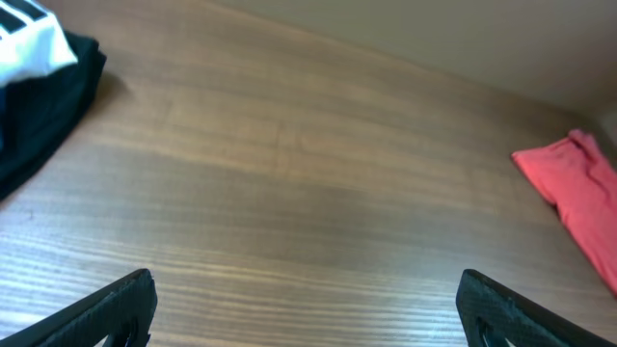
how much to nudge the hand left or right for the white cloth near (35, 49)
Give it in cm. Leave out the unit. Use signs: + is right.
-30.0
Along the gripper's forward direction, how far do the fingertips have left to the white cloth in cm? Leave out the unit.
29.3
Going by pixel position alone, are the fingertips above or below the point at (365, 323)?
above
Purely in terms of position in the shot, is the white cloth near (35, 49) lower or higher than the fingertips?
higher
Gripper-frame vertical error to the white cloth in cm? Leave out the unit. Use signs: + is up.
4.6
